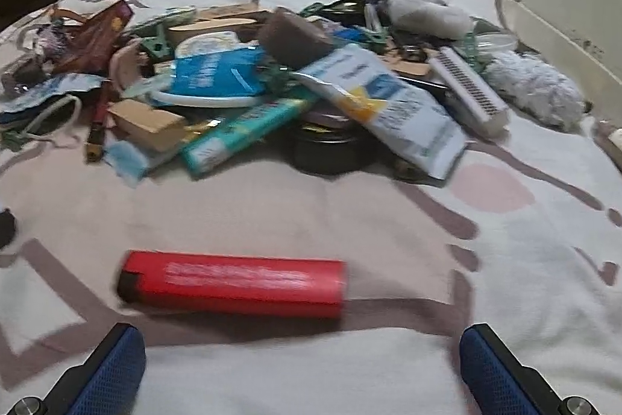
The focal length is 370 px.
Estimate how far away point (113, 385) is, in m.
0.080
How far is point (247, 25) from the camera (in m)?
0.315
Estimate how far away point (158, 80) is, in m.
0.240
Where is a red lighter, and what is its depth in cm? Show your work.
Position in the image: (233, 283)
Endpoints: (229, 313), (232, 255)
Span in pixels = sqrt((232 - 229)^2 + (313 - 255)^2) = 58 px
True span ≈ 1.9 cm
Depth = focal length * true span / span in pixels = 370 * 1.9 / 58 = 12.1 cm
